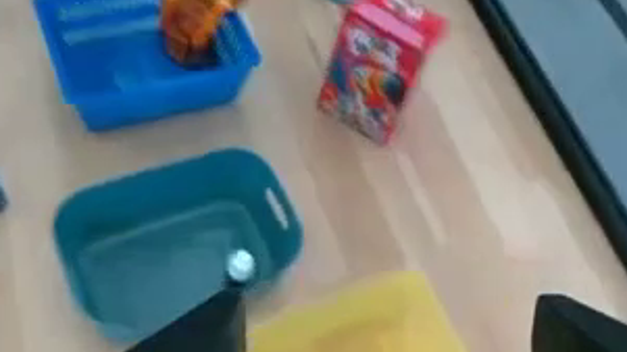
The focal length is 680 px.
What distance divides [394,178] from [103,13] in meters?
0.280

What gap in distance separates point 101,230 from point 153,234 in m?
0.039

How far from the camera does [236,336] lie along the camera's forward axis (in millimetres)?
94

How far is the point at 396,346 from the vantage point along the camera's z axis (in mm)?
498

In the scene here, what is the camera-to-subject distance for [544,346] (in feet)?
0.330

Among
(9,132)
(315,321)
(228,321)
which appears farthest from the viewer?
(9,132)

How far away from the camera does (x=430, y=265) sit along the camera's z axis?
542 millimetres

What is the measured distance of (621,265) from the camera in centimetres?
57.7

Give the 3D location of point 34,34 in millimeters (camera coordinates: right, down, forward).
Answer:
(-239, -121, 592)

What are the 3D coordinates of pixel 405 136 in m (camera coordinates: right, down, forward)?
(0.083, -0.035, 0.608)

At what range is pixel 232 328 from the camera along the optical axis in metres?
0.092

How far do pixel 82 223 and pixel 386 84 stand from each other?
253 mm

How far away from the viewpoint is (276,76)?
24.40 inches

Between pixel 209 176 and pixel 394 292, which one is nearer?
pixel 394 292

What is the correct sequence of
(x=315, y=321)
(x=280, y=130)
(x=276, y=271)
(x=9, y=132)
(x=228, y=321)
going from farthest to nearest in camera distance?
(x=280, y=130) > (x=9, y=132) > (x=276, y=271) > (x=315, y=321) > (x=228, y=321)

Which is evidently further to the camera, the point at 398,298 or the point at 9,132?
the point at 9,132

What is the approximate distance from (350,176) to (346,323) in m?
0.141

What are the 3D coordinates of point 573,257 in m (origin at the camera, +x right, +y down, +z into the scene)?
(0.224, 0.070, 0.572)

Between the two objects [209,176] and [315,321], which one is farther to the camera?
[209,176]

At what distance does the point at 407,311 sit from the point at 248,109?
0.226 meters

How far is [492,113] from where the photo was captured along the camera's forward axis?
2.114 ft

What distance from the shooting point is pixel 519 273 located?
55.3 centimetres

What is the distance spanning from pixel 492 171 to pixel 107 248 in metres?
0.336
